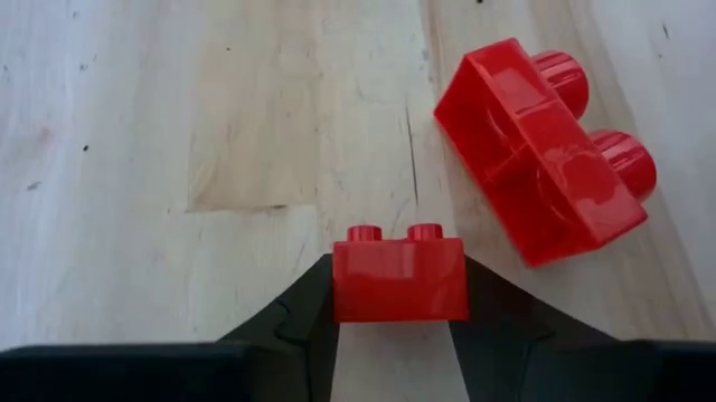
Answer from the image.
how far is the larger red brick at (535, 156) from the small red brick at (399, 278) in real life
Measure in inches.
1.9
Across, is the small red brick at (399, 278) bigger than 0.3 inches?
Yes.
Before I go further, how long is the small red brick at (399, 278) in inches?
1.2
